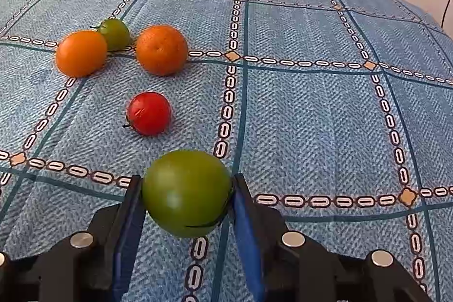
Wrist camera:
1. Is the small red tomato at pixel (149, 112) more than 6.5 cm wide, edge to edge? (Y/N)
N
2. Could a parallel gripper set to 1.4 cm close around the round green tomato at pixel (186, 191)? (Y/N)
N
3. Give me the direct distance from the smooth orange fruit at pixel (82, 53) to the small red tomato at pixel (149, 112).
8.2 cm
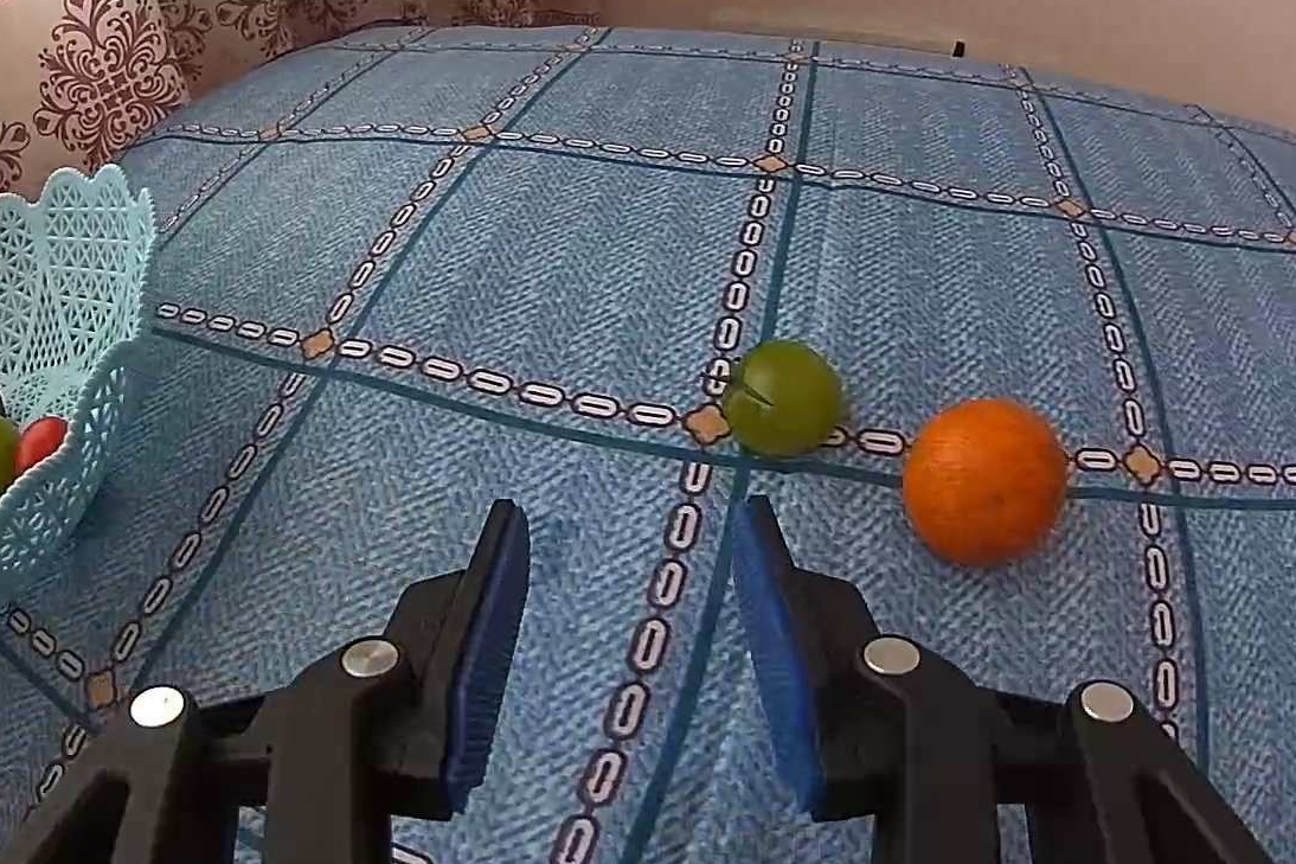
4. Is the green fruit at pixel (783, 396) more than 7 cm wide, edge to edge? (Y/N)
N
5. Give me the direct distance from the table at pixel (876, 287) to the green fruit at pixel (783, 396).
7.1 cm
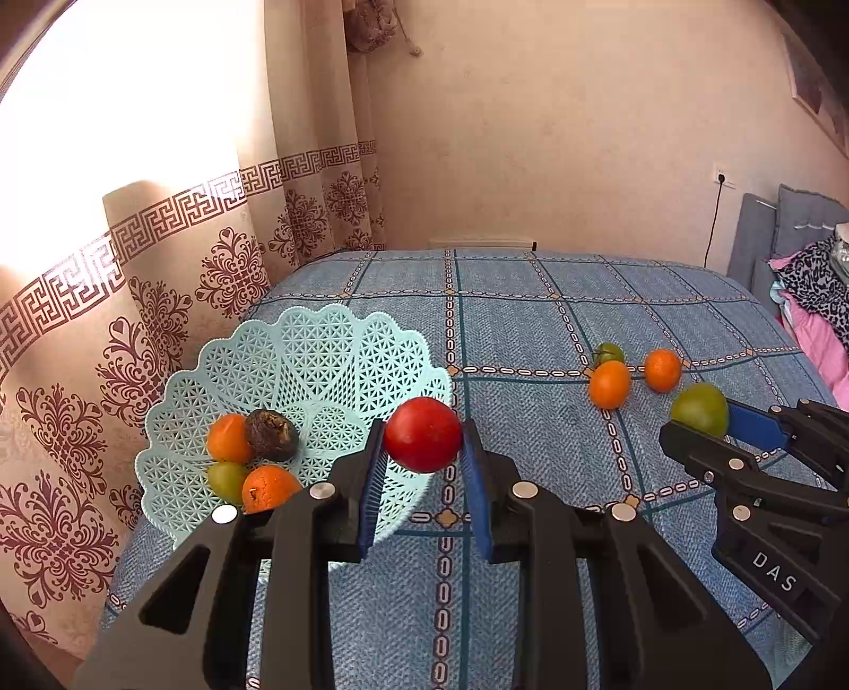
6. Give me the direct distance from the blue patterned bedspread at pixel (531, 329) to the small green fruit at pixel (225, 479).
29.6 cm
